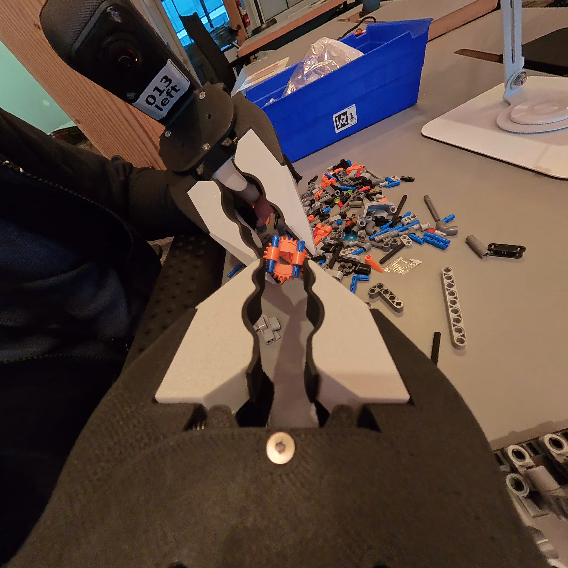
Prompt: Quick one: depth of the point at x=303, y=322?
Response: ~22.9 cm

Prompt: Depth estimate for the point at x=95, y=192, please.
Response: ~33.7 cm

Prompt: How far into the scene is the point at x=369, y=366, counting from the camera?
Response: ~7.1 cm

